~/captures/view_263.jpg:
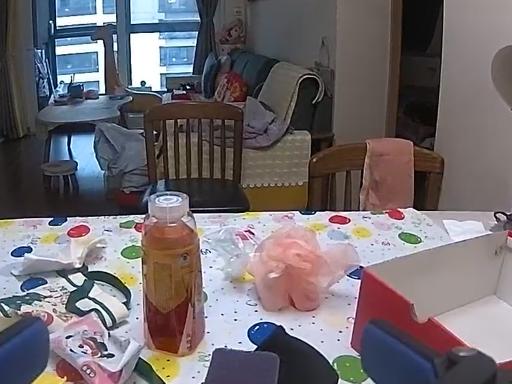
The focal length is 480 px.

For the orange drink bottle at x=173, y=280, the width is 6 cm.
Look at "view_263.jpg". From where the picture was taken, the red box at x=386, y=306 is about 47 cm away.
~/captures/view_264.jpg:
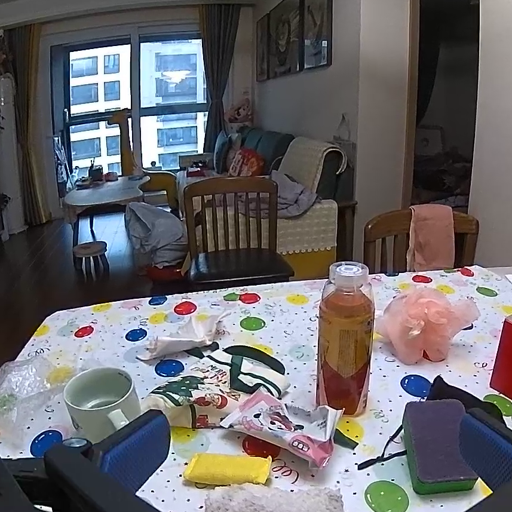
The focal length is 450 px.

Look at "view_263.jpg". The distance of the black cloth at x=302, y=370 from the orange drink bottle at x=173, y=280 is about 17 cm.
